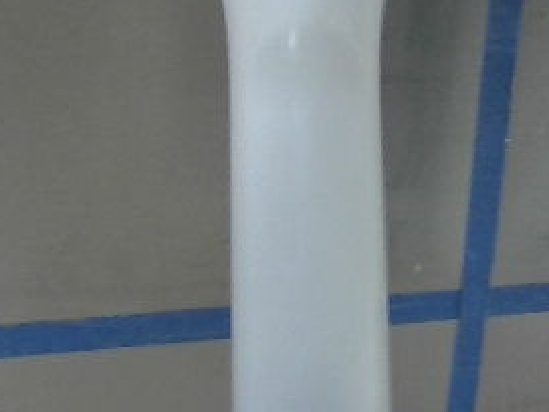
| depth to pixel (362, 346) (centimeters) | 14.5 |
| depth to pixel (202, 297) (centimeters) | 25.4 |
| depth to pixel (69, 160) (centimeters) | 23.1 |
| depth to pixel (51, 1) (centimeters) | 21.6 |
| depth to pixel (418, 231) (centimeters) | 26.7 |
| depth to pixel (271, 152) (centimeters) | 14.4 |
